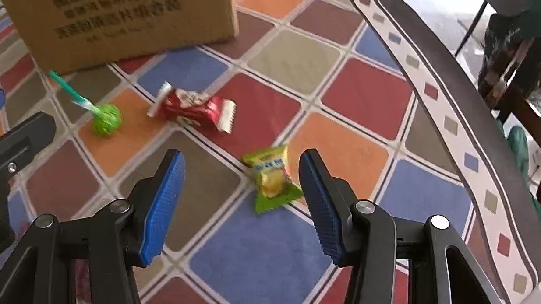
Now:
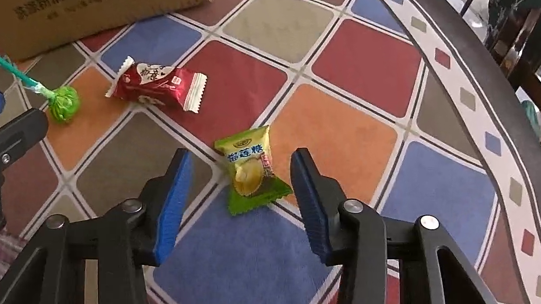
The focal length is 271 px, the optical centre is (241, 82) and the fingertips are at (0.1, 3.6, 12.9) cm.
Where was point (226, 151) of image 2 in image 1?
[253, 163]
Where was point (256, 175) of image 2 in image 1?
[278, 182]
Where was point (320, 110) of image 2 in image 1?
[327, 134]
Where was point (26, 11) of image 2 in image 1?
[67, 32]
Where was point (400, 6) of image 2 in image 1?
[397, 45]
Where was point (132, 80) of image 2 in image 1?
[173, 103]
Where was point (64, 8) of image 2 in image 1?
[104, 33]
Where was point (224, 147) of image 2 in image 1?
[252, 160]
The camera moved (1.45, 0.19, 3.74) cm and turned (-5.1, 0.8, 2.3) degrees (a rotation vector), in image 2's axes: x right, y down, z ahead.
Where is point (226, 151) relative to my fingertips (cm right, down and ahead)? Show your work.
Same point in image 1: (253, 163)
Lens distortion: small
Corrected for the turn = (253, 163) rotated by (5.1, -0.8, -2.3) degrees = (252, 137)
Disparity in x = 252 - 226 = 26 px
Pixels from centre = 252 - 241 = 11 px
Depth = (focal length * move right - pixels from centre * move ahead) / disparity = (271 * 1.45 - 11 * 3.74) / 26 = (392.95 - 41.14) / 26 = 351.81 / 26 = 13.5 cm
Right of the camera: about -0.8 cm
Down from the camera: about 3.6 cm
From the fingertips = (right, down, depth) - fingertips = (-0.8, 3.6, 13.5) - (0.1, 3.6, 12.9) = (-0.9, 0.0, 0.6) cm
Between the fingers? maybe
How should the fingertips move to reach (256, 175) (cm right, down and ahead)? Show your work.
Same point in image 1: (278, 182)
Lens distortion: too large to triangulate
Depth: about 11.5 cm
Right of the camera: about 0.6 cm
Down from the camera: about 4.2 cm
From the fingertips = (right, down, depth) - fingertips = (0.6, 4.2, 11.5) - (0.1, 3.6, 12.9) = (0.5, 0.6, -1.4) cm
Between the fingers? yes
